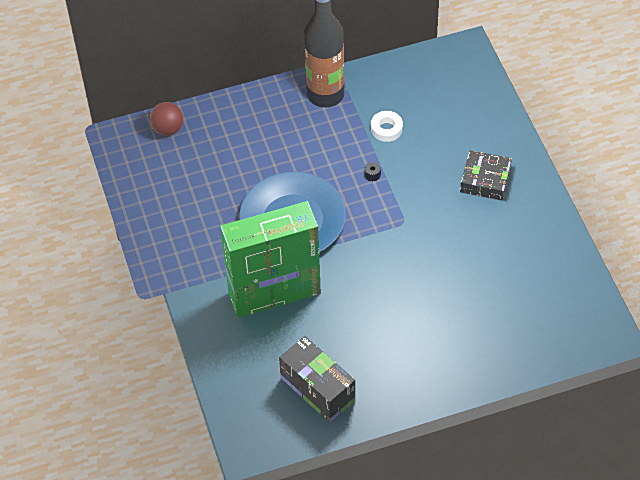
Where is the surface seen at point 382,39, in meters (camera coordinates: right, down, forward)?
(0.143, -0.459, 3.785)

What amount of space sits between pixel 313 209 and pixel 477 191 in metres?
0.317

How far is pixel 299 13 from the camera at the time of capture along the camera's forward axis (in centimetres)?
362.2

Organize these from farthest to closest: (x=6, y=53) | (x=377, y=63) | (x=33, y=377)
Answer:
(x=6, y=53) > (x=33, y=377) > (x=377, y=63)

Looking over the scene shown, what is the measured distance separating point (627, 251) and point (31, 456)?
150.4 cm

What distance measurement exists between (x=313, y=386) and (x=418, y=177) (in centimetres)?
54.8

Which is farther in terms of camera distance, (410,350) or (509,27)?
(509,27)

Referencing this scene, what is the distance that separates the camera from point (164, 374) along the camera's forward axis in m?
3.865

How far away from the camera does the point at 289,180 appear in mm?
3203

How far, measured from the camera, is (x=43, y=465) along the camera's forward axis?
12.266ft

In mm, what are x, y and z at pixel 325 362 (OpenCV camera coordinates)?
(10, 215, 2902)

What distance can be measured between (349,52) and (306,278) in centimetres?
92.2

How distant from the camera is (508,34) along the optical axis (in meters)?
4.429

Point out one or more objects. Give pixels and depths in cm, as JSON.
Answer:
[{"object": "box", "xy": [317, 379], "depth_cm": 288.3}, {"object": "ball", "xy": [166, 118], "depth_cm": 323.8}]

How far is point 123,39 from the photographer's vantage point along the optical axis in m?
3.507

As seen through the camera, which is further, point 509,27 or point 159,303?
point 509,27

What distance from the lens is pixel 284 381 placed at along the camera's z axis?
296.8 centimetres

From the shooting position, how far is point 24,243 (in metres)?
4.082
